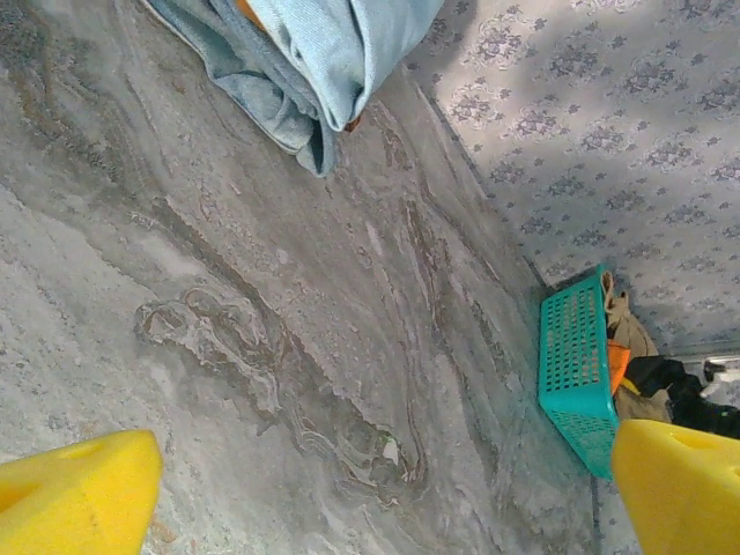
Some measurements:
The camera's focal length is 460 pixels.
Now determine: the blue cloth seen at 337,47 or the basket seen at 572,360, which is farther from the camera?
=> the basket
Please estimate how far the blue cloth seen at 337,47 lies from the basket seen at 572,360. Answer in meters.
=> 0.539 m
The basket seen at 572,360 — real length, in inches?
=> 11.6 in
